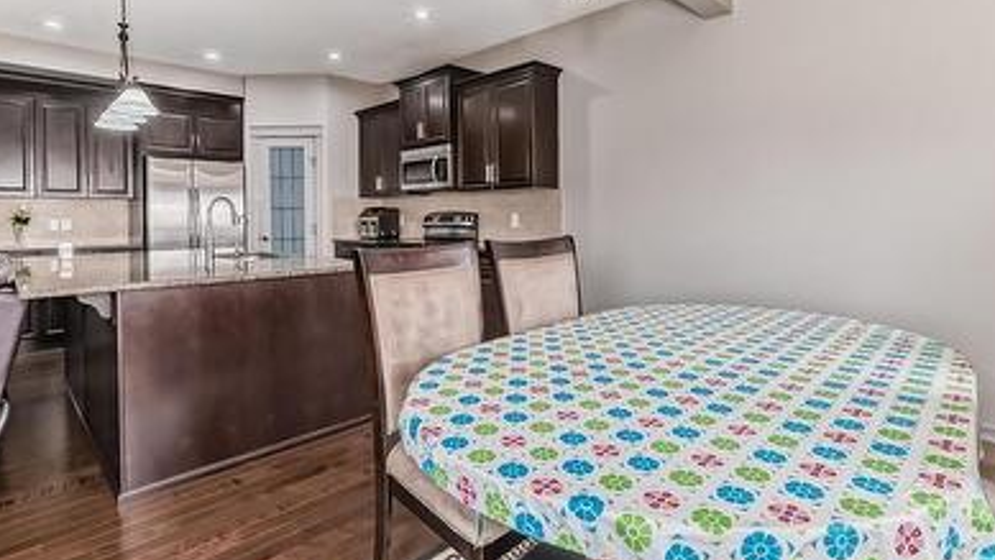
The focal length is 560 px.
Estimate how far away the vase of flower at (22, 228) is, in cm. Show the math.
Endpoints: (24, 206), (15, 243)
Physical size ~ 32.4 cm
Size in pixels = sqrt((24 - 15)**2 + (243 - 206)**2) = 38 px
Distance from the camera = focal length * physical size / size in pixels = 560 * 32.4 / 38 = 477.5 cm
